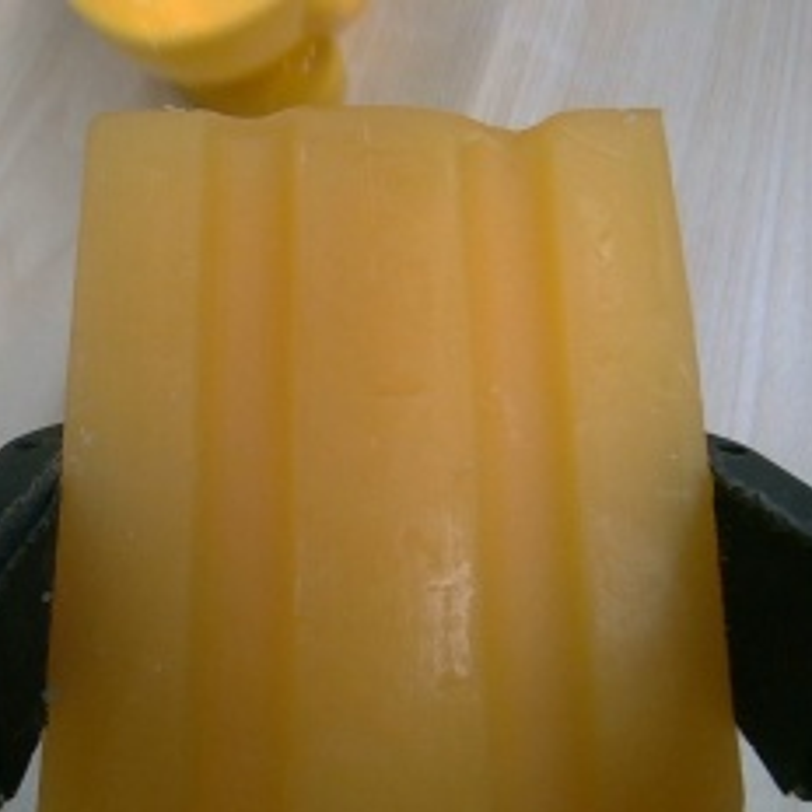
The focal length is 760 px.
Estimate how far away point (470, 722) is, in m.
0.07
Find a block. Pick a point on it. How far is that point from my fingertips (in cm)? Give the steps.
Where the fingertips would meet: pixel (366, 470), depth ~ 11.4 cm
Block: pixel (372, 491), depth ~ 7.7 cm
Ahead = object depth - fingertip depth = 7.7 - 11.4 = -3.7 cm
Right of the fingertips ~ -0.2 cm
Down from the fingertips ~ 0.0 cm
Straight-line distance = sqrt(ahead**2 + right**2 + down**2) = sqrt((-3.7)**2 + (-0.2)**2 + 0.0**2) = 3.7 cm
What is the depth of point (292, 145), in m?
0.09
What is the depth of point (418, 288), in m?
0.08
